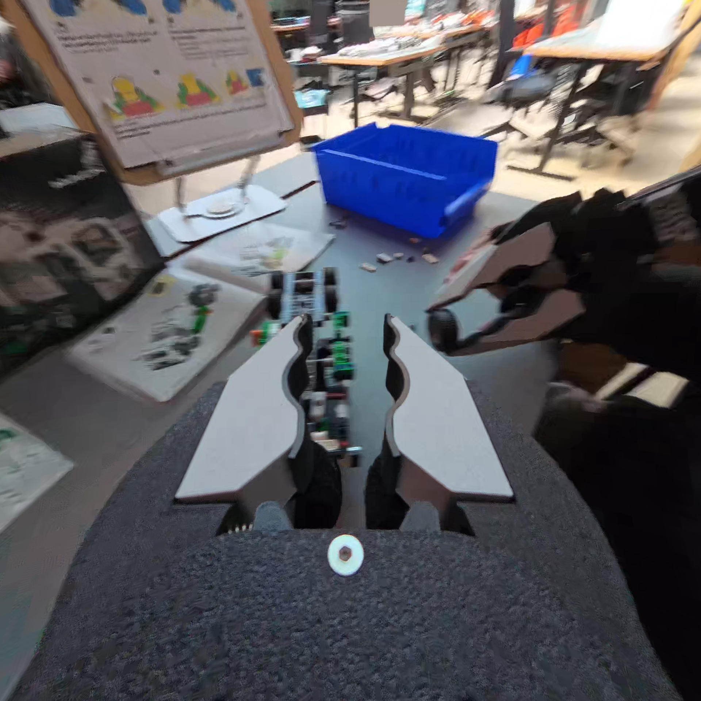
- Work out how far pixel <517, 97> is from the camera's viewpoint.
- I'd estimate 2.457 m.
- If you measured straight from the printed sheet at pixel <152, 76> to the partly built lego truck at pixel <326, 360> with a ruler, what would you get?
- I get 0.500 m.
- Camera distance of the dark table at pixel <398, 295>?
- It's about 0.423 m away.
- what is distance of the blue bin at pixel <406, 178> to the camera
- Its depth is about 0.467 m.
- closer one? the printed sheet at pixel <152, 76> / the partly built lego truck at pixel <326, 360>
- Should be the partly built lego truck.
